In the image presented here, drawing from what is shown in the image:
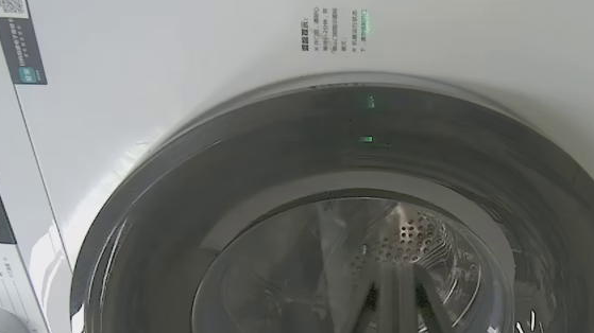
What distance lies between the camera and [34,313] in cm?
47.1

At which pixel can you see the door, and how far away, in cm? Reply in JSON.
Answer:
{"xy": [128, 320], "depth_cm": 42.6}

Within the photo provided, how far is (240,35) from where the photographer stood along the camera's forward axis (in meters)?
0.368

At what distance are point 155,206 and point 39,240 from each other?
0.414 feet

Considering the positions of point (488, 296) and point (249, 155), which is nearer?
point (249, 155)

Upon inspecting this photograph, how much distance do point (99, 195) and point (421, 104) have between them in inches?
9.94

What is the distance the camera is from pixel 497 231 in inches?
15.39

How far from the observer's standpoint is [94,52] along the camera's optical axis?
37.4 centimetres

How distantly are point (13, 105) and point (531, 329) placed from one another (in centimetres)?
44.6

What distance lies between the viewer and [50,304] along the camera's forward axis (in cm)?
46.5

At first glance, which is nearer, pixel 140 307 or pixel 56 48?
pixel 56 48

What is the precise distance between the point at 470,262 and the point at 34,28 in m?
0.390

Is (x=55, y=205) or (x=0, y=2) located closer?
(x=0, y=2)

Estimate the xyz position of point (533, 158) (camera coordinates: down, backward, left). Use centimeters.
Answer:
(-0.5, -34.0, -16.3)

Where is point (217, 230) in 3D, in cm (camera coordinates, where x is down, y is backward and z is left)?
(5.0, -40.3, 5.9)

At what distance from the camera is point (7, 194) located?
422mm

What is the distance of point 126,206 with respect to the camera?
37.1 cm

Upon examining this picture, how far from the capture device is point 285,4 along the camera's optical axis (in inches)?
14.09
